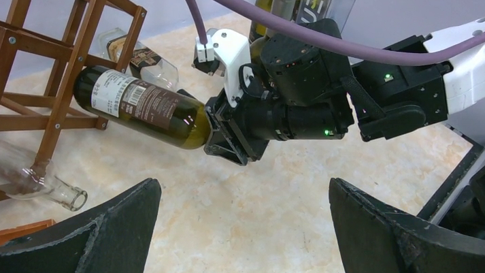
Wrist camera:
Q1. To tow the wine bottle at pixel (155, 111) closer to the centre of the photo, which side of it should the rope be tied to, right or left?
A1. right

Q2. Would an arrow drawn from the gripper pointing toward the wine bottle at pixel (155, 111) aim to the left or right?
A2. left

